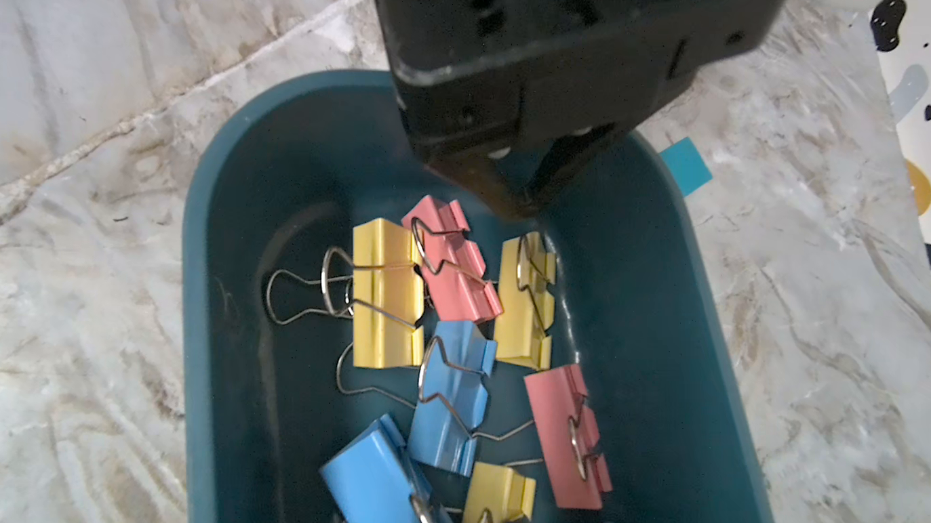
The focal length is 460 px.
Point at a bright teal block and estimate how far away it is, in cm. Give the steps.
Position in the image: (685, 163)
Opposite edges: (674, 144), (699, 188)
Size in the image = √((699 - 674)² + (188 - 144)²) = 51 px
True size ≈ 2.4 cm
Distance = focal length · true size / size in the image = 460 · 2.4 / 51 = 21.6 cm
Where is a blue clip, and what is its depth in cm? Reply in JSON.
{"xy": [390, 509], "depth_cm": 14.3}
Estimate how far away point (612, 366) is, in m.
0.193
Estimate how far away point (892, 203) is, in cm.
33.0
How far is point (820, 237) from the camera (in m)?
0.294
